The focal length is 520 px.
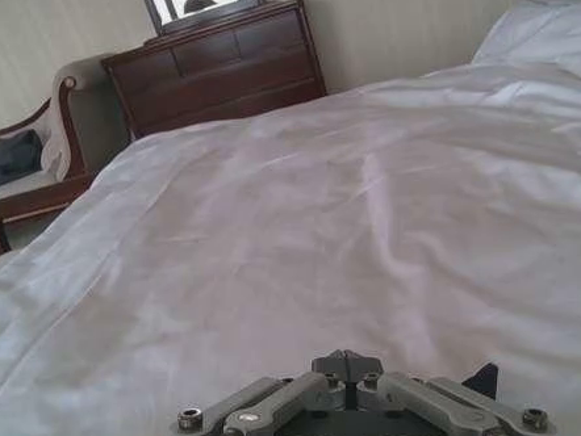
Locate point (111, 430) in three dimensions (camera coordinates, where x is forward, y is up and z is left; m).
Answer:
(0.432, -0.180, 0.151)

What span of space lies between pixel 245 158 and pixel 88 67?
2.119 metres

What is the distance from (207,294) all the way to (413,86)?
0.961 m

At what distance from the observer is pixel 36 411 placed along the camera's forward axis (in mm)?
468

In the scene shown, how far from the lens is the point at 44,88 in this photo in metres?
3.457

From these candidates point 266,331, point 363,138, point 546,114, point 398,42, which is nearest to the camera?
point 266,331

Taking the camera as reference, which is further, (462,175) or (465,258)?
(462,175)

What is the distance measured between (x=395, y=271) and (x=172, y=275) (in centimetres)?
29.2

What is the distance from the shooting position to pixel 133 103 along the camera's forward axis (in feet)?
9.816

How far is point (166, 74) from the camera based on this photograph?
9.565 feet

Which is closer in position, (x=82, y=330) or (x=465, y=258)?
(x=465, y=258)

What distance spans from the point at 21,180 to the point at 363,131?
265.1 centimetres

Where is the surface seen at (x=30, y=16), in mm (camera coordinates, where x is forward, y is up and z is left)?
(3299, 1233, 1584)

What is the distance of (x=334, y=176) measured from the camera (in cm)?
82.2

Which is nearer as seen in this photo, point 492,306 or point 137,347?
point 492,306

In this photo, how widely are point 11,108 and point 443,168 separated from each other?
3554mm

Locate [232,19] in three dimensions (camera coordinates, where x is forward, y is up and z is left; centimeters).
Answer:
(279.1, 104.7, 30.3)

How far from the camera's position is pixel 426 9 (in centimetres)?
314.4

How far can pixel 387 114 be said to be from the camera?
42.95 inches

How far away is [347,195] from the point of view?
73.4cm

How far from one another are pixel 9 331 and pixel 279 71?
2.445 meters

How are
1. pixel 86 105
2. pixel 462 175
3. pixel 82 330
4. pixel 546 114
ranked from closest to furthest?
1. pixel 82 330
2. pixel 462 175
3. pixel 546 114
4. pixel 86 105

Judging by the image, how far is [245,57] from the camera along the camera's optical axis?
112.50 inches
